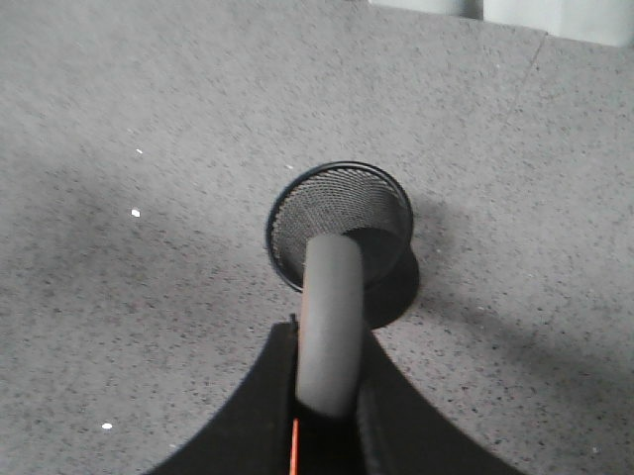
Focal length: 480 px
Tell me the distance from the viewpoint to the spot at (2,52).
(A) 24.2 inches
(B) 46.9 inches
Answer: (A)
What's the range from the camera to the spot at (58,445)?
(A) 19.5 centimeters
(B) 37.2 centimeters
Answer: (B)
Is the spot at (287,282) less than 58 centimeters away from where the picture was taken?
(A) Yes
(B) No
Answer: (A)
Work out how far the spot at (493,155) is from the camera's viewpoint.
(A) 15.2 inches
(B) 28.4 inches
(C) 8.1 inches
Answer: (A)
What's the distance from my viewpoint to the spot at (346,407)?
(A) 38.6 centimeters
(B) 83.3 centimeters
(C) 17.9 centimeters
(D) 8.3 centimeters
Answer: (D)
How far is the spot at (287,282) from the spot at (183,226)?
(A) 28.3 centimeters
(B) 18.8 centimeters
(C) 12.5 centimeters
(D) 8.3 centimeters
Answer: (B)
